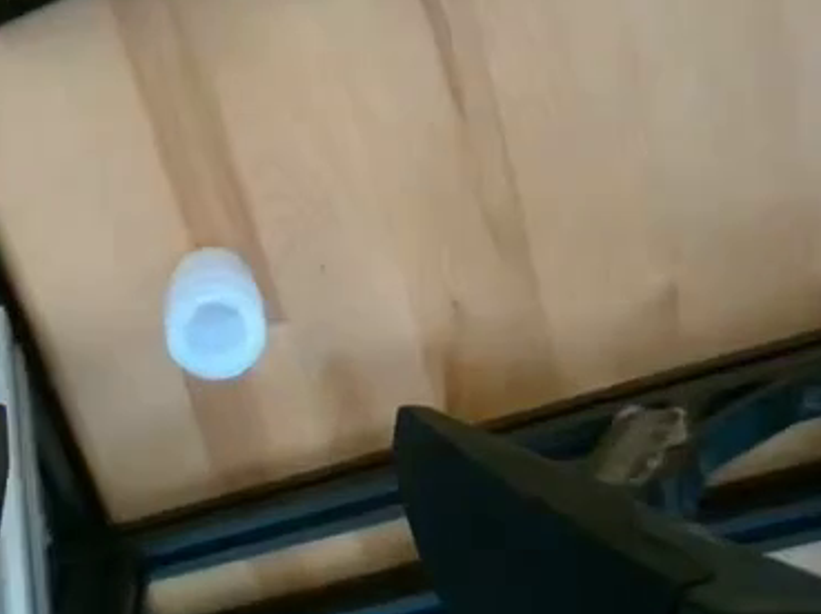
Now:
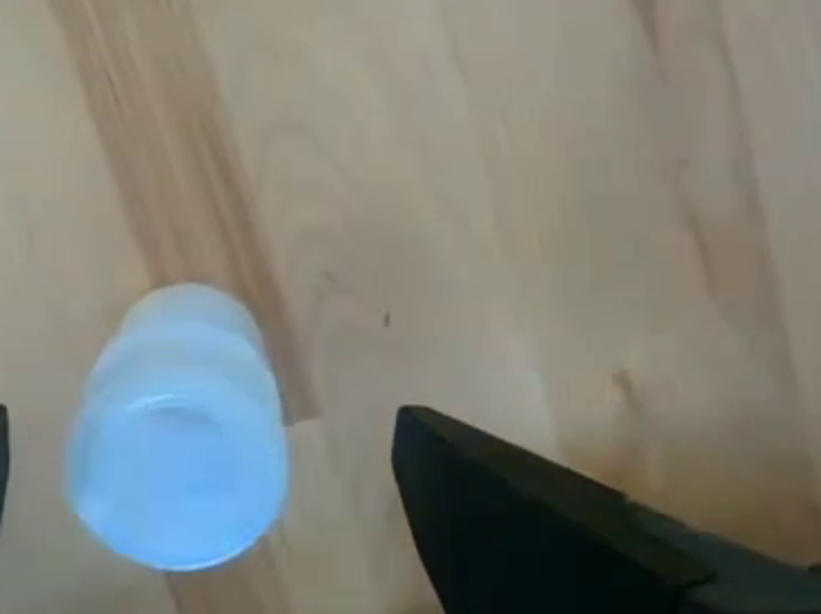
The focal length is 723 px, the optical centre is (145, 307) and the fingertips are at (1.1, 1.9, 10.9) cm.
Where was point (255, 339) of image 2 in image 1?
[250, 277]
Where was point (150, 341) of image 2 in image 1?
[200, 275]
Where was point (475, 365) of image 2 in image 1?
[370, 293]
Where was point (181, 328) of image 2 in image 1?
[210, 271]
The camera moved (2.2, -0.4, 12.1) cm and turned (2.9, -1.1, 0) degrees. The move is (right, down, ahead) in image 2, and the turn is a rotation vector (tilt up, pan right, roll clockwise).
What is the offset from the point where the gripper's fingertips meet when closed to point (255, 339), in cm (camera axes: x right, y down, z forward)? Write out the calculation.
In image 1: (250, 277)
Lens distortion: small
Without the rotation = (250, 277) rotated by (-2.9, 1.1, 0) degrees = (264, 314)
Shift in y = 314 - 339 = -25 px
Pixels from centre = 314 - 307 = 7 px
Depth = (focal length · move down - pixels from centre · move ahead) / shift = (723 · (-0.4) - 7 · 12.1) / (-25) = (-289.2 - 84.7) / (-25) = -373.9 / (-25) = 15.0 cm
Right of the camera = (x - centre x) · depth / focal length = (255 - 145) · 15.0 / 723 = 2.3 cm
Down from the camera = (y - centre y) · depth / focal length = (339 - 307) · 15.0 / 723 = 0.7 cm
Offset = (right, down, depth) - fingertips = (2.3, 0.7, 15.0) - (1.1, 1.9, 10.9) = (1.2, -1.2, 4.1) cm
Is that point where the fingertips would close? no
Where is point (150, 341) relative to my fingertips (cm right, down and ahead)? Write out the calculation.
In image 1: (200, 275)
Lens distortion: small
Without the rotation = (200, 275) rotated by (-2.9, 1.1, 0) degrees = (214, 312)
Shift in x = 214 - 150 = 64 px
Pixels from centre = 214 - 145 = 69 px
Depth = (focal length · move right - pixels from centre · move ahead) / shift = (723 · 2.2 - 69 · 12.1) / 64 = (1590.6 - 834.9) / 64 = 755.7 / 64 = 11.8 cm
Right of the camera = (x - centre x) · depth / focal length = (150 - 145) · 11.8 / 723 = 0.1 cm
Down from the camera = (y - centre y) · depth / focal length = (341 - 307) · 11.8 / 723 = 0.6 cm
Offset = (right, down, depth) - fingertips = (0.1, 0.6, 11.8) - (1.1, 1.9, 10.9) = (-1.0, -1.3, 0.9) cm
Is that point where the fingertips would close? maybe
